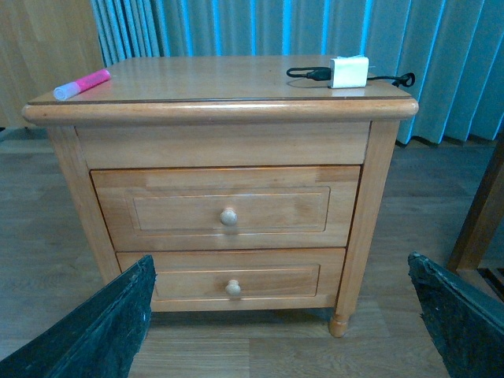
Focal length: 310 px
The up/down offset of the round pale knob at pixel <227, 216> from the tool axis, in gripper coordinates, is 18.6 cm down.
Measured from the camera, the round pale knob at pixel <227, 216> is 45.1 cm away.
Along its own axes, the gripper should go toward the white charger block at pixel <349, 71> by 11.9 cm to the right and 0.2 cm up.
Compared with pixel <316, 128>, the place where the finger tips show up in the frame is lower.
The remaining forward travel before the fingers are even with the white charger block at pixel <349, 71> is 36.3 cm.
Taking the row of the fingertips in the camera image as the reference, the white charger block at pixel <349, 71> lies above it.
